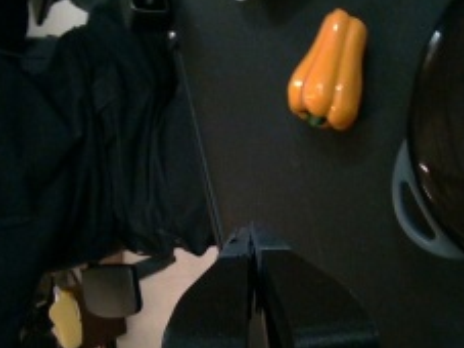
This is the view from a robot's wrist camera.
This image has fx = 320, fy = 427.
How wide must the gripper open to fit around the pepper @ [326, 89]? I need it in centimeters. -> 4.1 centimeters
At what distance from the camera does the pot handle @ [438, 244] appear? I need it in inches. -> 6.8 inches
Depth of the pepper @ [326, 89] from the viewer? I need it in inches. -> 8.4 inches
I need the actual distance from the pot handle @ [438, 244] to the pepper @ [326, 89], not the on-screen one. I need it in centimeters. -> 9.8 centimeters
